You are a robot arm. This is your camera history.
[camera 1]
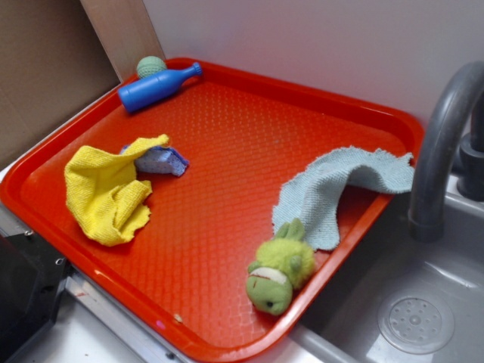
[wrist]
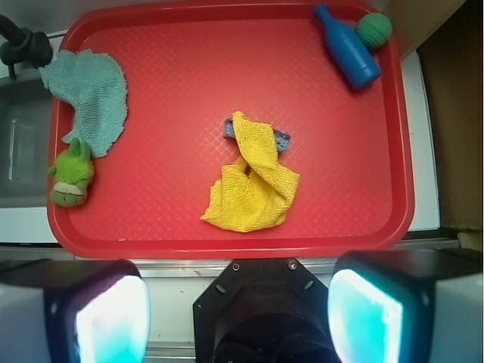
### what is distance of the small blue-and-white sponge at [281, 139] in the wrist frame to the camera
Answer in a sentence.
The distance from the camera to the small blue-and-white sponge at [281, 139] in the wrist frame is 27.3 cm.

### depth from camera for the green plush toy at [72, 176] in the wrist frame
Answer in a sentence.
The z-distance from the camera to the green plush toy at [72, 176] in the wrist frame is 26.8 cm.

